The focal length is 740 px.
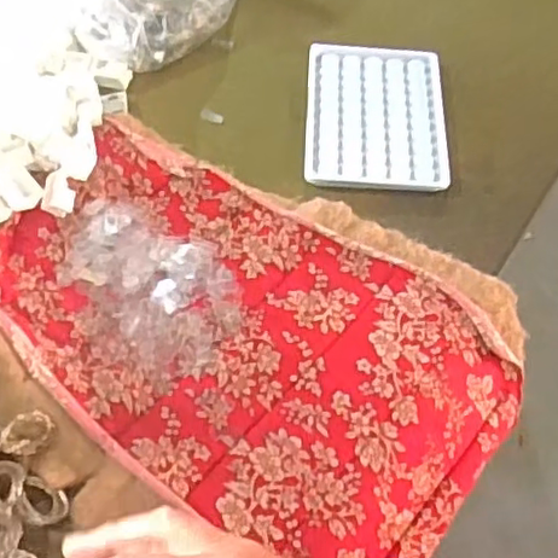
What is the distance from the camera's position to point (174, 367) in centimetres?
40.3

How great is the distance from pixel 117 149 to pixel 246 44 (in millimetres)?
160

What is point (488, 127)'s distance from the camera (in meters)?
0.52

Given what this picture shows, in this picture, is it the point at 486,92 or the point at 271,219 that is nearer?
the point at 271,219

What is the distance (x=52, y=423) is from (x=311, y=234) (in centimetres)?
18.0

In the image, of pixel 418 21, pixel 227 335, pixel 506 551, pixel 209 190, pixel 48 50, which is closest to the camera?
pixel 227 335

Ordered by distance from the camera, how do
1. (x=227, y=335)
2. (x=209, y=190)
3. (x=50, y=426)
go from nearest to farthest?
(x=50, y=426) < (x=227, y=335) < (x=209, y=190)

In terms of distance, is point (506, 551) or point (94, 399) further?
point (506, 551)

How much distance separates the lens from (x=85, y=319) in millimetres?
418

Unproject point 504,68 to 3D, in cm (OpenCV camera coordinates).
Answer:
(17.1, -16.0, 55.2)

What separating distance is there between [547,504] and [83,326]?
899mm

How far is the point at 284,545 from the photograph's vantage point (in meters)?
0.35

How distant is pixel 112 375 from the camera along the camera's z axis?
401mm

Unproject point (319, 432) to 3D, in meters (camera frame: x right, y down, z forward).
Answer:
(0.021, 0.080, 0.383)

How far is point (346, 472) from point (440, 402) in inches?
2.66

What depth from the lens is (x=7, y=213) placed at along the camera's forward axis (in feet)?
1.46

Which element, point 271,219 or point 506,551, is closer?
point 271,219

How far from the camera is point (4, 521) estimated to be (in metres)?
0.35

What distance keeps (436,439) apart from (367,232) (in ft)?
0.42

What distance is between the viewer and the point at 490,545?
41.13 inches

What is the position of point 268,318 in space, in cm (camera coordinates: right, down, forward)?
(-0.6, 2.2, 42.1)

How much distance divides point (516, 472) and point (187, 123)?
824mm

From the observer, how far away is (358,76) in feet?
1.74
